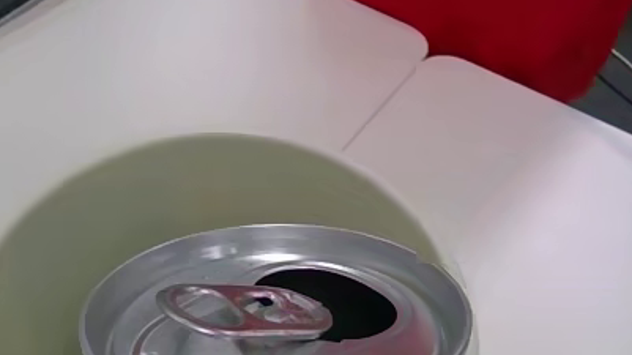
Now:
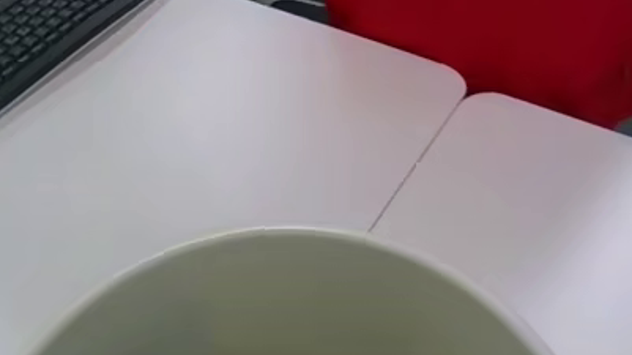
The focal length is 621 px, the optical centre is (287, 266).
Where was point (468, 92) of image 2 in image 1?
[430, 53]
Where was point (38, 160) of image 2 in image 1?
[19, 80]
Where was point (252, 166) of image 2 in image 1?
[224, 104]
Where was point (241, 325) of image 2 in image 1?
[200, 219]
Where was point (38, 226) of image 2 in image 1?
[17, 142]
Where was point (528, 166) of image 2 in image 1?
[476, 125]
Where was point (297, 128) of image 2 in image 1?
[268, 72]
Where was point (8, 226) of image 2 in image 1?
out of view
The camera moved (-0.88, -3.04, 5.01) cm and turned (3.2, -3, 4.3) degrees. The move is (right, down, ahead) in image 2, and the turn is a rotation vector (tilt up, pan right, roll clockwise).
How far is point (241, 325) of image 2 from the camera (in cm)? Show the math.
In image 1: (200, 219)
Lens distortion: small
With the camera's turn undone = (200, 219) rotated by (-3.2, 3, -4.3) degrees = (231, 259)
Shift in y = 259 - 325 = -66 px
Pixels from centre = 259 - 266 = -7 px
Depth = (focal length * move down - pixels from centre * move ahead) / shift = (621 * (-3.04) - (-7) * 5.01) / (-66) = (-1887.84 - (-35.07)) / (-66) = -1852.77 / (-66) = 28.1 cm
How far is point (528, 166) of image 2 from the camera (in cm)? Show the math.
In image 1: (476, 125)
Lens distortion: small
With the camera's turn undone = (476, 125) rotated by (-3.2, 3, -4.3) degrees = (500, 144)
Shift in x = 500 - 528 = -28 px
Pixels from centre = 500 - 287 = 213 px
Depth = (focal length * move right - pixels from centre * move ahead) / shift = (621 * (-0.88) - 213 * 5.01) / (-28) = (-546.48 - 1067.13) / (-28) = -1613.61 / (-28) = 57.6 cm
